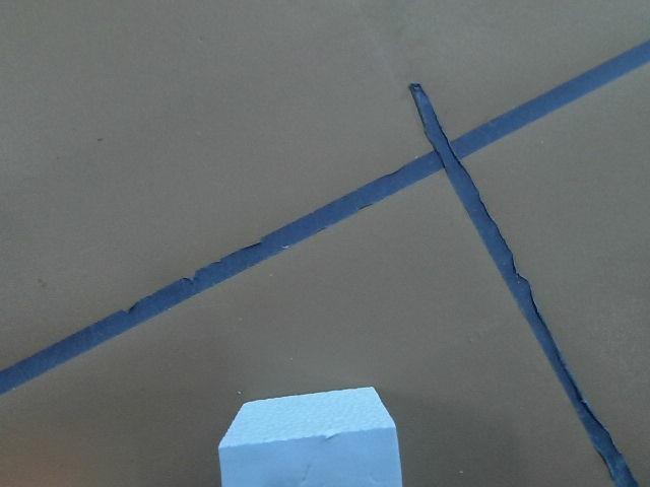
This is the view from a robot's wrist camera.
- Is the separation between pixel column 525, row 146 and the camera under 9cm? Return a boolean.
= False
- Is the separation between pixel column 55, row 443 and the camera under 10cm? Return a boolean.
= False
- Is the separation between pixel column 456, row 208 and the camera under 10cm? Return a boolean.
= False
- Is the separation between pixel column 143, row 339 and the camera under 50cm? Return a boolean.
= True
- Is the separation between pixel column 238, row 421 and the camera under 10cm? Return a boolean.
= False
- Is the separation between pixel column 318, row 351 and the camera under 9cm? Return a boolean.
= False
